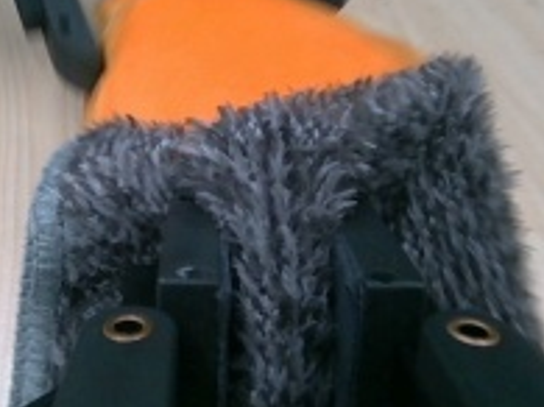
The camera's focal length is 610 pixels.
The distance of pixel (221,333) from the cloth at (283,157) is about 2.7 cm.
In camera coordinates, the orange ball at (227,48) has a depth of 13.0 cm.
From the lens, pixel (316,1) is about 18.3 cm away.
